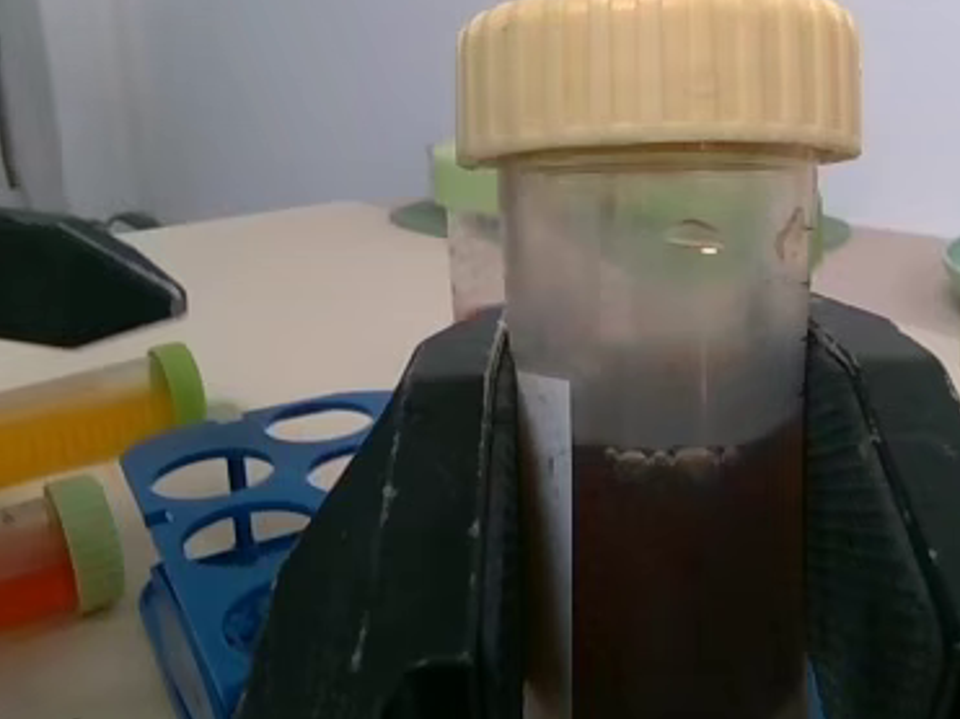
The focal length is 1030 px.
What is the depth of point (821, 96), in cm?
7.6
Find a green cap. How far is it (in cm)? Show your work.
Location: (78, 500)
Opposite edges: (71, 479), (108, 603)
Apparent span = √((108 − 71)² + (603 − 479)²) = 129 px
Real span ≈ 3.1 cm
Depth = focal length × real span / apparent span = 1030 × 3.1 / 129 = 24.8 cm
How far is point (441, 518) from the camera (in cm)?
6.6
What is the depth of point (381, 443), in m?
0.074
